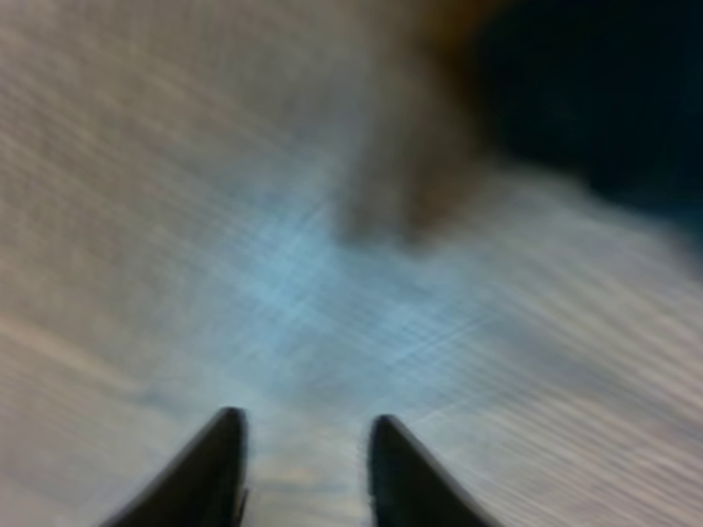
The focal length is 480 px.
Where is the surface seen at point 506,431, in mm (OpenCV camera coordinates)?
(43, 47, 137)

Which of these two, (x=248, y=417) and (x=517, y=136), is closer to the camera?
(x=517, y=136)

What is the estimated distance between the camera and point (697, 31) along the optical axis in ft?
0.278

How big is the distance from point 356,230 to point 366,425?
0.066 m

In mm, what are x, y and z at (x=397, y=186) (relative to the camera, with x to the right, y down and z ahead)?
(10, -17, 108)

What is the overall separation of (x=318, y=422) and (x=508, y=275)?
7.7 cm

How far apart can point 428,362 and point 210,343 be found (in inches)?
2.57

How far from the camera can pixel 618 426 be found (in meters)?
0.129

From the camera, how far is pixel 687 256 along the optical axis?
10.4 centimetres

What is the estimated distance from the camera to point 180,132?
0.362 feet

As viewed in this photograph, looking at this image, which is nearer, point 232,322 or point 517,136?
point 517,136

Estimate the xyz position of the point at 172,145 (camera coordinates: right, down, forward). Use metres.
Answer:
(-0.044, -0.029, 0.113)

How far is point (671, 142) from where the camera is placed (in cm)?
9.4

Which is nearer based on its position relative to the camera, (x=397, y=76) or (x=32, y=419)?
(x=397, y=76)

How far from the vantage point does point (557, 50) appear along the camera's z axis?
9.0 centimetres

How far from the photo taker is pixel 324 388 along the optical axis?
14.3 centimetres

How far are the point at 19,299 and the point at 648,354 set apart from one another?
0.185 m

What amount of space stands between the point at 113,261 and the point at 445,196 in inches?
3.77

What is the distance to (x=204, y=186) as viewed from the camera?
11.7cm

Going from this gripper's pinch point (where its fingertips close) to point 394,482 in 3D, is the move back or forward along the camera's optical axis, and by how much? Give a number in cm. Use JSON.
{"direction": "back", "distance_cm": 2.8}

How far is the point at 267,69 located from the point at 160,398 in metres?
0.119

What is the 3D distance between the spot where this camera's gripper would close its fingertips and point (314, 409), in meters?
0.055

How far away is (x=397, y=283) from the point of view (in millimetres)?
120

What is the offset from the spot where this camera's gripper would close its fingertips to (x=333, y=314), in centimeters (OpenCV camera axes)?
(0.4, -2.0, 3.4)

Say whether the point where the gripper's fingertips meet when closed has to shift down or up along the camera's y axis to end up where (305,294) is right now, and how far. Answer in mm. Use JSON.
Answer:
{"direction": "up", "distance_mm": 26}

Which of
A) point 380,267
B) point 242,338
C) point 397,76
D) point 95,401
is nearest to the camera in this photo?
point 397,76

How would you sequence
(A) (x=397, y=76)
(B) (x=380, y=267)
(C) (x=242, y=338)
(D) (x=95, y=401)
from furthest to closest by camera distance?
1. (D) (x=95, y=401)
2. (C) (x=242, y=338)
3. (B) (x=380, y=267)
4. (A) (x=397, y=76)
